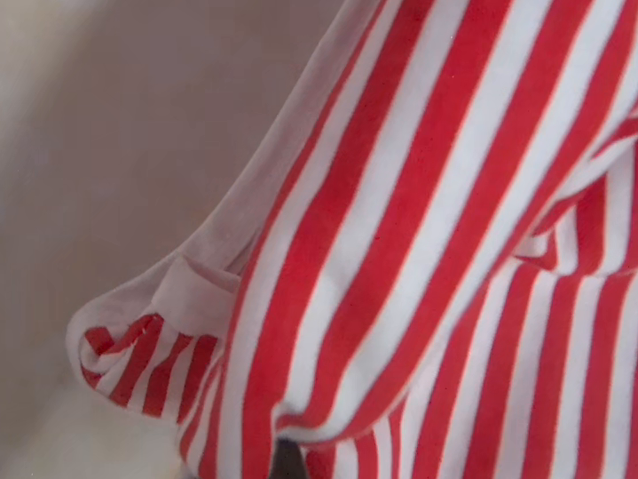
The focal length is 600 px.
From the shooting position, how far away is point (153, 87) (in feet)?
0.514

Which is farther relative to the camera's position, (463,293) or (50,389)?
(50,389)

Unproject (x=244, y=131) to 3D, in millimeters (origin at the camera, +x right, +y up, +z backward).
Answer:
(-21, 28, -161)

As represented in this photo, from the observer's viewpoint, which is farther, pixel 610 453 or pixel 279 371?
pixel 610 453

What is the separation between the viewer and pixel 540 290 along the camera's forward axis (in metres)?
0.167

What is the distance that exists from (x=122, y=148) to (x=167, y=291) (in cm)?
3.9

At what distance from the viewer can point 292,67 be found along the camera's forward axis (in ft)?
0.534

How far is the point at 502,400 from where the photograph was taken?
0.165 m

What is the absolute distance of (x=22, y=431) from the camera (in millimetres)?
152

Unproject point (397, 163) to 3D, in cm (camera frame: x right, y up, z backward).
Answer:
(1.1, 1.1, -9.2)

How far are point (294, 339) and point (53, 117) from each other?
0.102 m

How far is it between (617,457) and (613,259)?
46 millimetres

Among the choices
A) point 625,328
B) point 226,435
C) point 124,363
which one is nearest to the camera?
point 226,435

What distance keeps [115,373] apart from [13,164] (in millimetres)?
59

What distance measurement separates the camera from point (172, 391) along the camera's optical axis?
15.2 centimetres

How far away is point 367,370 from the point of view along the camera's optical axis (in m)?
0.097

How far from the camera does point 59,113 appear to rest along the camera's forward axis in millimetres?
153

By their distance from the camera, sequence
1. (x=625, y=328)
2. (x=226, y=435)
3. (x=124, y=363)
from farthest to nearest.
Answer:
(x=625, y=328)
(x=124, y=363)
(x=226, y=435)

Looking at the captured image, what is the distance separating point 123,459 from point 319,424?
0.085 meters

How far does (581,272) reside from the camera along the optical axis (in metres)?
0.168

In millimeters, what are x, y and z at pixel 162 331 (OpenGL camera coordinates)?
(-41, -21, -152)

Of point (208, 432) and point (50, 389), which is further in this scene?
point (50, 389)
